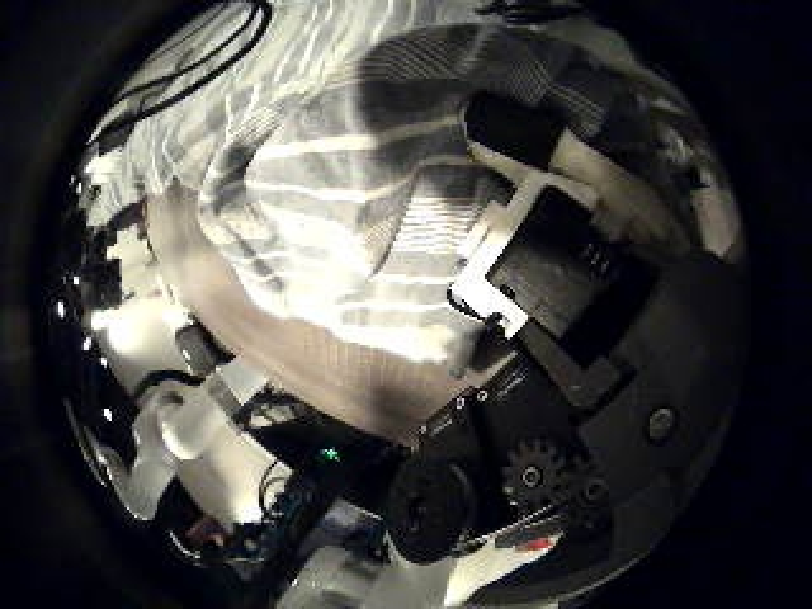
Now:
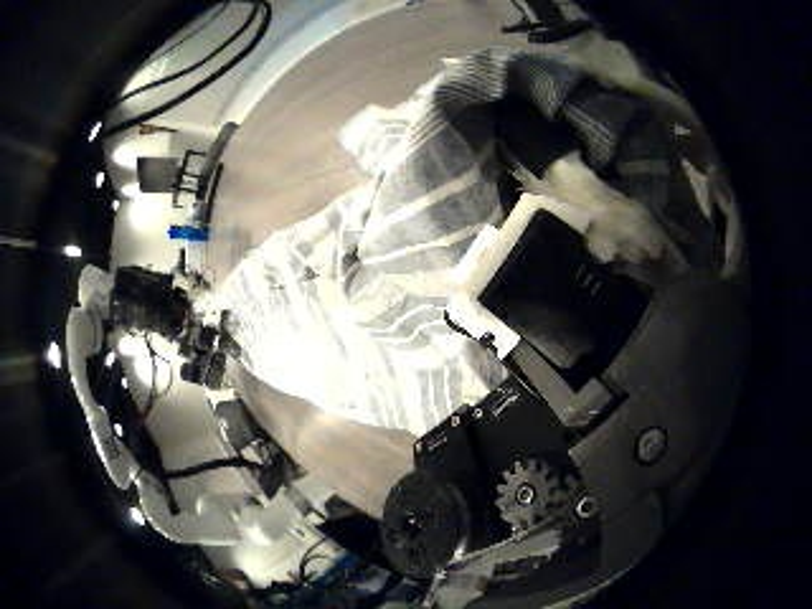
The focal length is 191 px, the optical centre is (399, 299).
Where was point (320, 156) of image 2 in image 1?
out of view
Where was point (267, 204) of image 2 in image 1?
out of view
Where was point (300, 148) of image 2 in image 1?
out of view
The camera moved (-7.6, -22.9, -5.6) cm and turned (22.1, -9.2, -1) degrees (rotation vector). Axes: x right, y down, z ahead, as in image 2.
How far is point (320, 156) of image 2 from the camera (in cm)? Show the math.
Match in image 1: out of view, so can't triangulate
Depth ≈ 21.6 cm
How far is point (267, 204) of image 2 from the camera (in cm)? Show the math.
Match in image 1: out of view, so can't triangulate
Depth ≈ 29.2 cm
